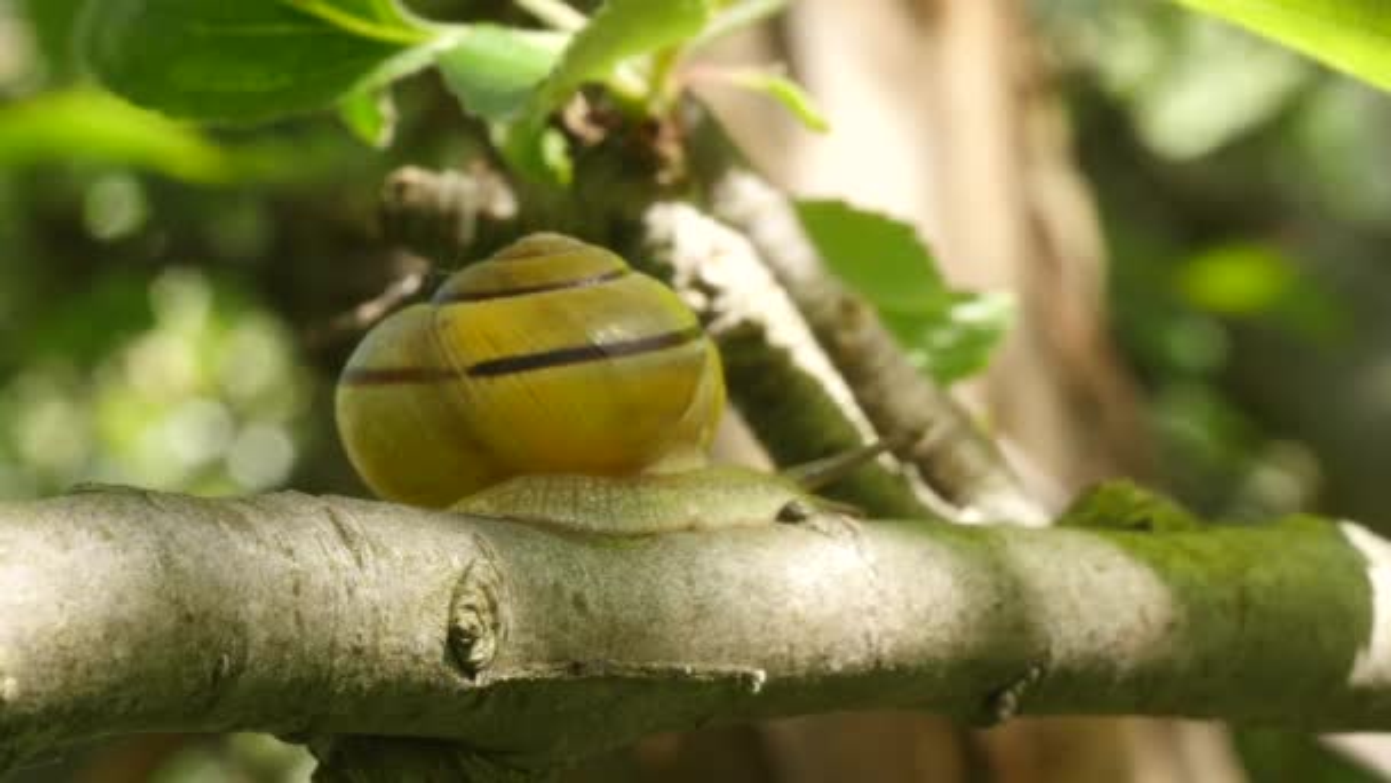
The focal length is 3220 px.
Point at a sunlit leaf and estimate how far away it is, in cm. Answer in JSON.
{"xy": [909, 289], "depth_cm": 23.2}
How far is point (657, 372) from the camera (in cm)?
18.8
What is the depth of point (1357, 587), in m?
0.20
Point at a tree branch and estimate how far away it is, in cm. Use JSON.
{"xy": [877, 360], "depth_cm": 21.3}
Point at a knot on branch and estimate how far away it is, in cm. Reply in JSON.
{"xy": [477, 617], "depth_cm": 15.8}
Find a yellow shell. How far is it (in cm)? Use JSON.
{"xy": [529, 376], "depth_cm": 18.7}
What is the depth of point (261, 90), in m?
0.21
